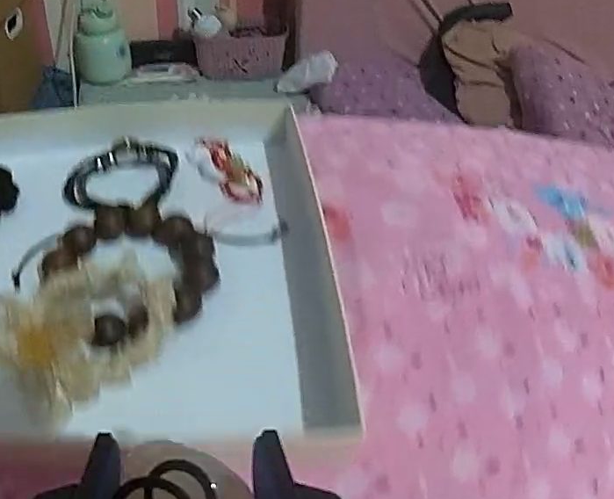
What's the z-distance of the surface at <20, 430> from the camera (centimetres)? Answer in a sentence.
From where the picture was taken, the surface at <20, 430> is about 20.6 centimetres away.
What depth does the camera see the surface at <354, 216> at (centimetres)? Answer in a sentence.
The distance between the lens and the surface at <354, 216> is 32.2 centimetres.
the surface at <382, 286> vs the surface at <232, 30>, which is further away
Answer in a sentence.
Out of the surface at <382, 286> and the surface at <232, 30>, the one further from the camera is the surface at <232, 30>.
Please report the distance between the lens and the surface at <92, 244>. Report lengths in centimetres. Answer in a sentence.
The depth of the surface at <92, 244> is 27.6 centimetres.
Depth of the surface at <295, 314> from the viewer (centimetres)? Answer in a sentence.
The camera depth at the surface at <295, 314> is 27.1 centimetres.
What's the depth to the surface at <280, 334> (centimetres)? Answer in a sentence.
From the lens, the surface at <280, 334> is about 26.3 centimetres away.
